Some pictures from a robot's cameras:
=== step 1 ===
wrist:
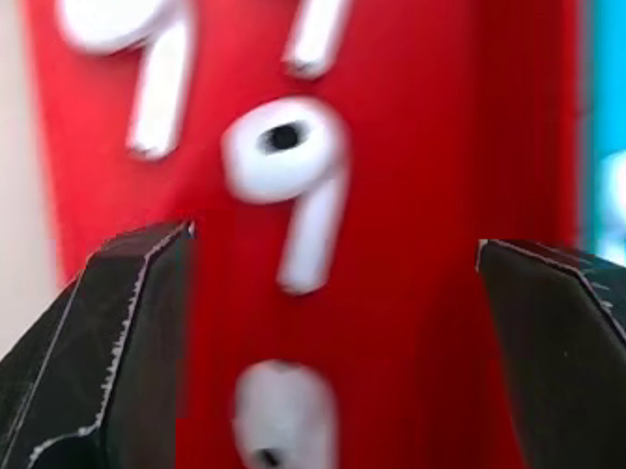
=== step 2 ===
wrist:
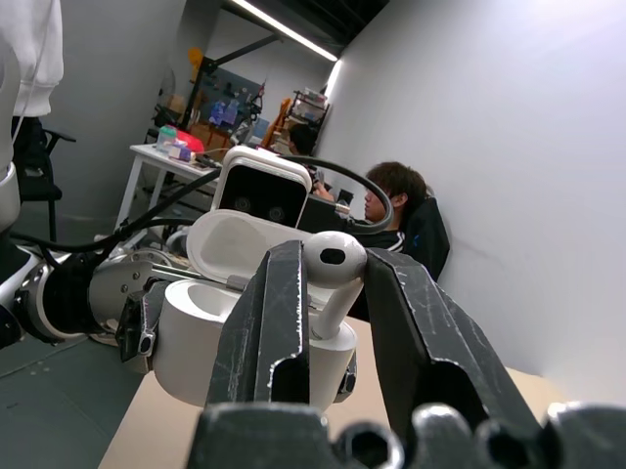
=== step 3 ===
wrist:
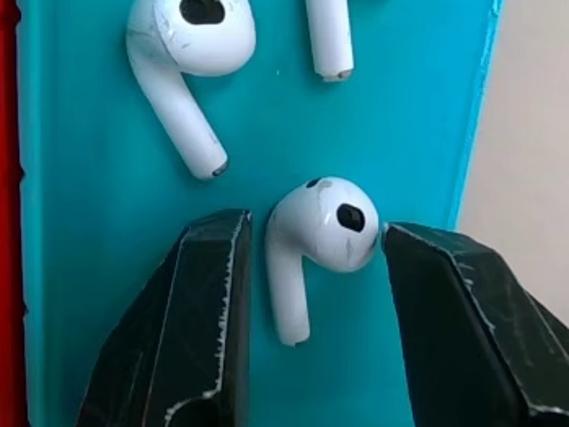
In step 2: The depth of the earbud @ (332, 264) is 10.0 centimeters.
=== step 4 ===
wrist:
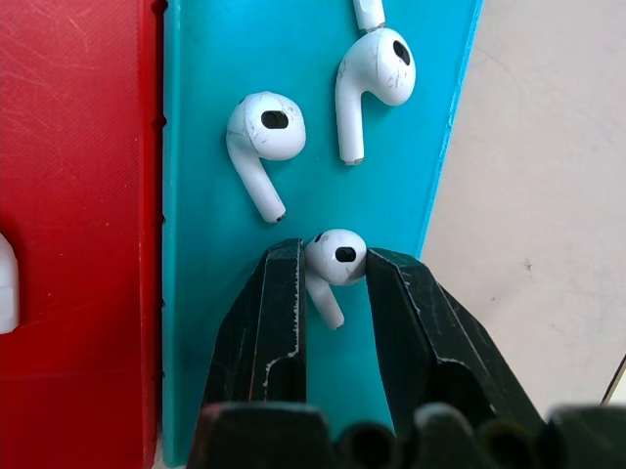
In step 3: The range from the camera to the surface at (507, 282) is 7.4 centimeters.
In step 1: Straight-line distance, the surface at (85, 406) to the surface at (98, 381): 0.3 centimeters.
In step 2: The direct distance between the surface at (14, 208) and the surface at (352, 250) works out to 30.9 centimeters.
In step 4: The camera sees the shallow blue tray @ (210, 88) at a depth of 8.3 centimeters.
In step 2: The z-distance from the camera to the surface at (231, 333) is 6.5 centimeters.
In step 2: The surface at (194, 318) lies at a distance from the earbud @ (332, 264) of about 4.9 centimeters.
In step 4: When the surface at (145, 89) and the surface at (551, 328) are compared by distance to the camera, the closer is the surface at (145, 89).
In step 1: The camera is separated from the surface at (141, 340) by 7.1 centimeters.
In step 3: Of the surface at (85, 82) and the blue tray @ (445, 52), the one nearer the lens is the surface at (85, 82).
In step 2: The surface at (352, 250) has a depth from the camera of 10.2 centimeters.
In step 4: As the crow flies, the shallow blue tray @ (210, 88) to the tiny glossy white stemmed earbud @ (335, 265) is 4.8 centimeters.
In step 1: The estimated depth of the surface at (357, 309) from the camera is 12.3 centimeters.
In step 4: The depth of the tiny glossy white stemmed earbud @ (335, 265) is 9.1 centimeters.
